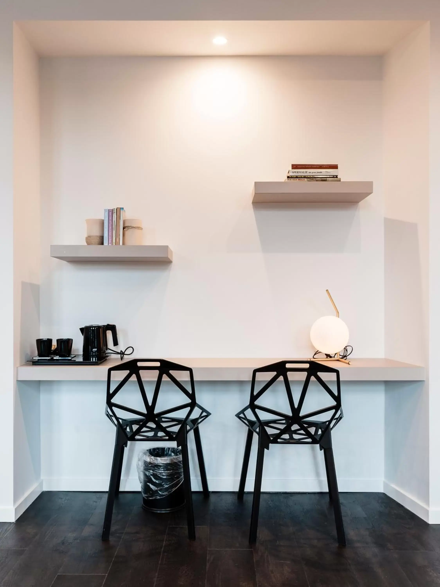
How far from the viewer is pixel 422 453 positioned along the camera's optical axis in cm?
227

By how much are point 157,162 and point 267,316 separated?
3.89 feet

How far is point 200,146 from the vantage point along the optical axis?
8.81ft

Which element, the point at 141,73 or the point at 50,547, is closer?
the point at 50,547

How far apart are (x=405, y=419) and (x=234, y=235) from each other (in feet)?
4.81

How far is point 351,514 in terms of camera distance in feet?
7.58

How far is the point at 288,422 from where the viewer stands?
2.04m

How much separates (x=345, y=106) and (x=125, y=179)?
1454 millimetres

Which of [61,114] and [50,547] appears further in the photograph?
[61,114]

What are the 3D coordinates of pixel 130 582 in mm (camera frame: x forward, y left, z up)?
(1728, 361, -1169)

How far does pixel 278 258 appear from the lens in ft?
8.78

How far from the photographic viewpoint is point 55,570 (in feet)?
5.94

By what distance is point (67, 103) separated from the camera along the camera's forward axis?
2676 mm

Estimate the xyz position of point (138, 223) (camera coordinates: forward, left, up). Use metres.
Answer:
(2.53, 0.48, 0.42)

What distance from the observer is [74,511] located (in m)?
2.34

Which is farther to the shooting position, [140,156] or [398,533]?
[140,156]

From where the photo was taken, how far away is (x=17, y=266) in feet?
7.63

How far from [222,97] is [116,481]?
2.28m

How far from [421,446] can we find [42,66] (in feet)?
10.3

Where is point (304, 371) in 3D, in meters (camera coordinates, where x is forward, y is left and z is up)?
(2.01, -0.40, -0.37)

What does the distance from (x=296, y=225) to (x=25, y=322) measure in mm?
1708
